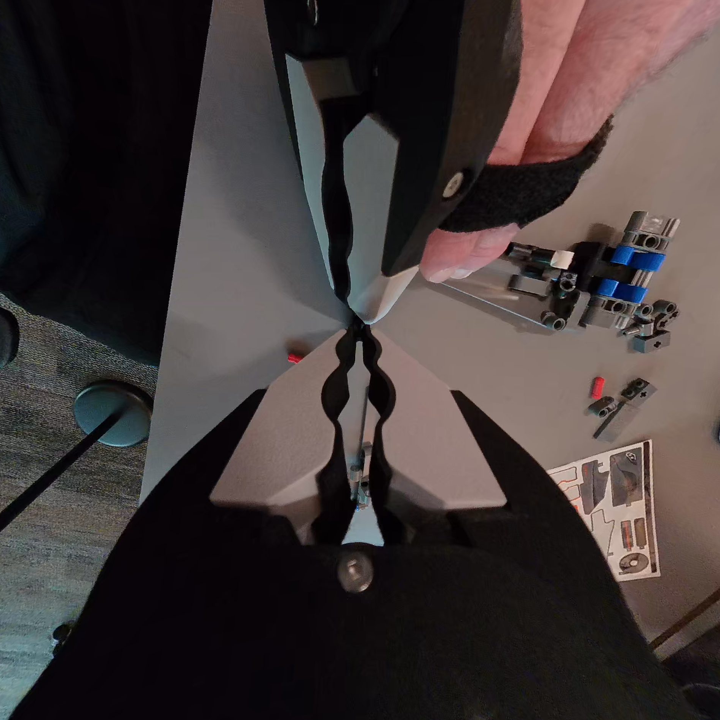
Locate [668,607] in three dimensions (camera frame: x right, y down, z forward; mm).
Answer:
(344, 276, 345)

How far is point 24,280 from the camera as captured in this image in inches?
11.14

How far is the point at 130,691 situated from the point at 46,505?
1.63m

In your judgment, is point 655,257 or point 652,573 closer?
point 655,257

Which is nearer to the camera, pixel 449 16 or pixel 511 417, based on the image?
pixel 449 16

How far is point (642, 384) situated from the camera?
20.6 centimetres

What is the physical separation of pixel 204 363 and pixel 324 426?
0.12 metres

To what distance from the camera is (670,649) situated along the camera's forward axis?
39.1cm

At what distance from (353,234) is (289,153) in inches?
2.65

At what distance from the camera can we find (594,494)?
0.25m

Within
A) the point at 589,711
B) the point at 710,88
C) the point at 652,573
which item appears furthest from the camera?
the point at 652,573

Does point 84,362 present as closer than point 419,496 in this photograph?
No

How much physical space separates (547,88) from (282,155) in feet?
0.36

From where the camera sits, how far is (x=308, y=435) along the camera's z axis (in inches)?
3.09

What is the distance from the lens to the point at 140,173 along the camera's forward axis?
239mm

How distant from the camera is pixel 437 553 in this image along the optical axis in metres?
0.05

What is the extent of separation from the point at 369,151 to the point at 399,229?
20mm

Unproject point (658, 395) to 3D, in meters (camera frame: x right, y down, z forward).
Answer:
(0.211, 0.025, 0.218)

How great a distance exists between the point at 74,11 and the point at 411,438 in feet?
0.98

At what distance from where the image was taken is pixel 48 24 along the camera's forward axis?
0.534ft

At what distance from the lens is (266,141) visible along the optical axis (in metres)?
0.14

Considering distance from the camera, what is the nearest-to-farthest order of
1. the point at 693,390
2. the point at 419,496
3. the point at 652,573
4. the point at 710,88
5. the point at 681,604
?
1. the point at 419,496
2. the point at 710,88
3. the point at 693,390
4. the point at 652,573
5. the point at 681,604

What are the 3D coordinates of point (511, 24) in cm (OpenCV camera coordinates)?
(2.4, -5.2, 4.8)
